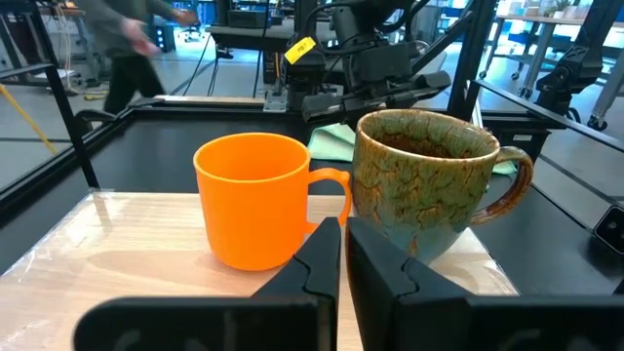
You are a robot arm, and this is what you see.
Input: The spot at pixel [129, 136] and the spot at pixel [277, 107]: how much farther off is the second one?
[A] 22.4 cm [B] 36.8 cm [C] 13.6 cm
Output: C
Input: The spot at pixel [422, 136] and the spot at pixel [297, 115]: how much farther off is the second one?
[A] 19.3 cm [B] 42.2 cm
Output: B
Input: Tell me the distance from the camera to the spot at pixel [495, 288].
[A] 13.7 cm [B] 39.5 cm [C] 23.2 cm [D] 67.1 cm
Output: C
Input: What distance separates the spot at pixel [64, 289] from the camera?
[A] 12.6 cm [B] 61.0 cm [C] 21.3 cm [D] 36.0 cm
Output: C
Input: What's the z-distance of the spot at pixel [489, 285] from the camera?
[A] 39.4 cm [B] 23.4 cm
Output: B
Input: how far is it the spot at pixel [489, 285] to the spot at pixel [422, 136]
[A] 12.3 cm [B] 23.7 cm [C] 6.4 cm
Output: A
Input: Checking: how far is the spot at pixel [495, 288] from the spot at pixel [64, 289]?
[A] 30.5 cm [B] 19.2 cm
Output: A
